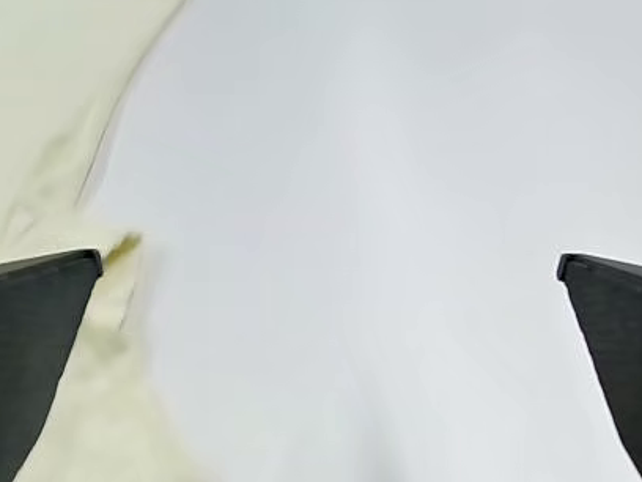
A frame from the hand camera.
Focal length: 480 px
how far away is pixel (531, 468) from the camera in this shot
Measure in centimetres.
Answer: ~14.3 cm
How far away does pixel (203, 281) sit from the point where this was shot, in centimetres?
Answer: ~18.3 cm
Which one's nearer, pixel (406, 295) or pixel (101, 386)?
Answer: pixel (101, 386)
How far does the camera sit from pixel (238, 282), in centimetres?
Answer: ~18.3 cm
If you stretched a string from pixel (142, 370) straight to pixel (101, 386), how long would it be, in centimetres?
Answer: ~1.3 cm
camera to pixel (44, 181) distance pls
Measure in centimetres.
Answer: ~21.3 cm
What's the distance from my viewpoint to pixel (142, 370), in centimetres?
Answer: ~15.9 cm
